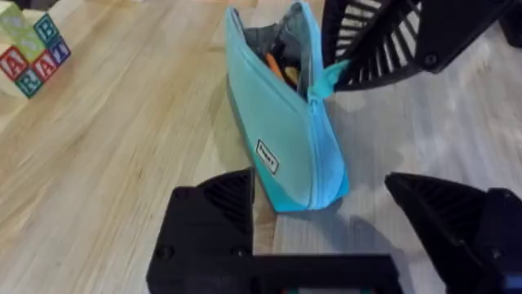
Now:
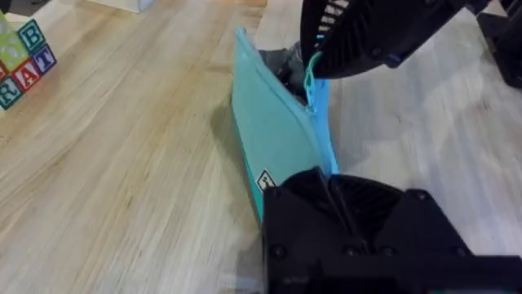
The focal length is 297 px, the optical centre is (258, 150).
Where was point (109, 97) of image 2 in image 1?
[119, 82]
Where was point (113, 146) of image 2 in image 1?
[124, 125]
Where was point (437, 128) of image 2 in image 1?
[434, 92]
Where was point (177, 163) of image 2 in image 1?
[181, 137]
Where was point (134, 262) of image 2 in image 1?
[146, 223]
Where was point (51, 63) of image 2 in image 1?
[66, 54]
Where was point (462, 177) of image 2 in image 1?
[457, 138]
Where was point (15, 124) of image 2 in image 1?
[38, 110]
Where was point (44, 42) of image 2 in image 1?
[58, 34]
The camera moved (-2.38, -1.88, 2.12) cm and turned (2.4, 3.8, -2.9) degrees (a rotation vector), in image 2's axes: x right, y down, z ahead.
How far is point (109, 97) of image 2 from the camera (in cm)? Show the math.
Same point in image 1: (119, 82)
Lens distortion: small
With the camera's turn undone = (119, 82) rotated by (-2.4, -3.8, 2.9) degrees = (99, 85)
Shift in y = 85 - 97 = -12 px
Pixels from centre = 85 - 150 = -65 px
Depth = (focal length * move down - pixels from centre * move ahead) / shift = (297 * (-1.88) - (-65) * 2.12) / (-12) = (-558.36 - (-137.8)) / (-12) = -420.56 / (-12) = 35.0 cm
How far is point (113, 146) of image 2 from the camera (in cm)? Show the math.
Same point in image 1: (124, 125)
Lens distortion: small
With the camera's turn undone = (124, 125) rotated by (-2.4, -3.8, 2.9) degrees = (101, 129)
Shift in y = 129 - 146 = -17 px
Pixels from centre = 129 - 150 = -21 px
Depth = (focal length * move down - pixels from centre * move ahead) / shift = (297 * (-1.88) - (-21) * 2.12) / (-17) = (-558.36 - (-44.52)) / (-17) = -513.84 / (-17) = 30.2 cm
